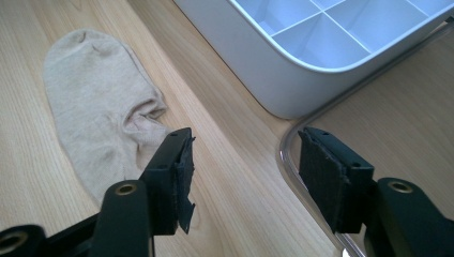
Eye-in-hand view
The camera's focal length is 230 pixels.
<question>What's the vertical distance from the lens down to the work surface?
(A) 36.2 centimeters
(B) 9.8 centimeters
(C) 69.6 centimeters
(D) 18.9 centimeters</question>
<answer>(D) 18.9 centimeters</answer>
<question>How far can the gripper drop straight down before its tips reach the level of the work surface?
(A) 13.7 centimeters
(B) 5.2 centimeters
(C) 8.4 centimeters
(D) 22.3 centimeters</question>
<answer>(C) 8.4 centimeters</answer>
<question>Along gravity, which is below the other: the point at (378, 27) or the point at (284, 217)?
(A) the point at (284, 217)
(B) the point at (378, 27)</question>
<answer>(A) the point at (284, 217)</answer>
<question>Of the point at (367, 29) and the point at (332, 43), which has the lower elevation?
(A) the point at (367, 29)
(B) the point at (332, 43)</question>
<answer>(A) the point at (367, 29)</answer>
